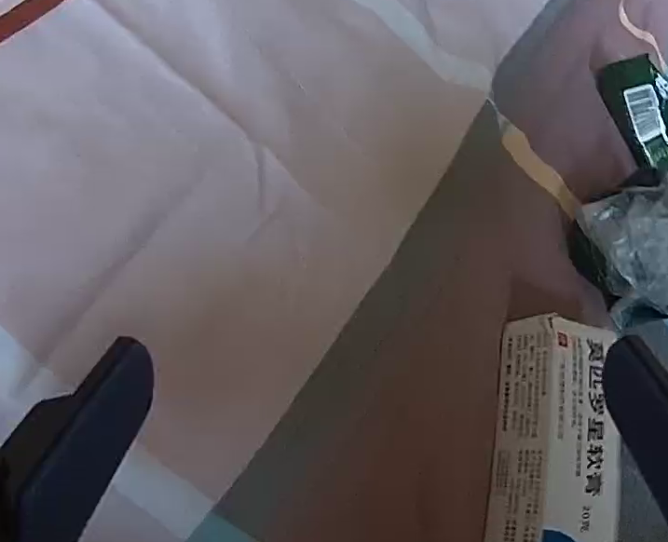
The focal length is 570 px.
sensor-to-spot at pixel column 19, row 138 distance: 15.0 cm.
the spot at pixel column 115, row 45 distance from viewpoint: 17.2 cm.
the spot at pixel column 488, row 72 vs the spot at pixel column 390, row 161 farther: The spot at pixel column 488, row 72.
